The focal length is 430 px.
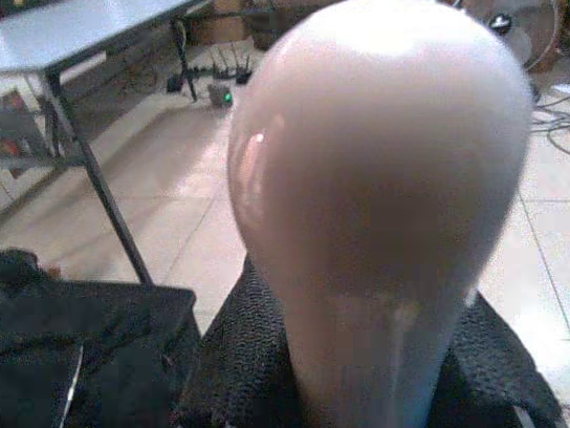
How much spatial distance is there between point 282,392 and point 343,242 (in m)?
0.023

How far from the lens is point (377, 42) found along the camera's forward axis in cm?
6.0

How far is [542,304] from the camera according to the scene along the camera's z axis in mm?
964

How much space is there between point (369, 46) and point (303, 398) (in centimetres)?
5.1

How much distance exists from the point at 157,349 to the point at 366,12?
732 millimetres

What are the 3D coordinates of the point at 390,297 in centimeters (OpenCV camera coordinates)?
(1.6, 1.2, 6.2)

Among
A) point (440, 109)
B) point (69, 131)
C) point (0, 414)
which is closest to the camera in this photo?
point (440, 109)

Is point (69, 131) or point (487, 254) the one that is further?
point (69, 131)

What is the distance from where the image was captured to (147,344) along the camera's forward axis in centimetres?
71.5

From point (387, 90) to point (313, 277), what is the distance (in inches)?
1.13

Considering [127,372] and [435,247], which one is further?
[127,372]

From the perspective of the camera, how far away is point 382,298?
6.2 centimetres

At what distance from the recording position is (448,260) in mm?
62

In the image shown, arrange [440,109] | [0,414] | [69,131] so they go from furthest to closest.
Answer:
[69,131] > [0,414] > [440,109]

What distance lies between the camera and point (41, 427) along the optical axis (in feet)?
1.902

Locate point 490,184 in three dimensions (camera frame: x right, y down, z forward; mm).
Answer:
(30, -4, 60)

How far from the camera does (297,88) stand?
0.199 ft

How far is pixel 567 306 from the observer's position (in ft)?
3.108

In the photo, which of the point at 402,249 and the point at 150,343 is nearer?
the point at 402,249

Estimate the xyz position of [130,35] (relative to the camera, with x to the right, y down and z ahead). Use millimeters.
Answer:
(-359, -415, 1006)

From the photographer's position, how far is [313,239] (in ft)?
0.205
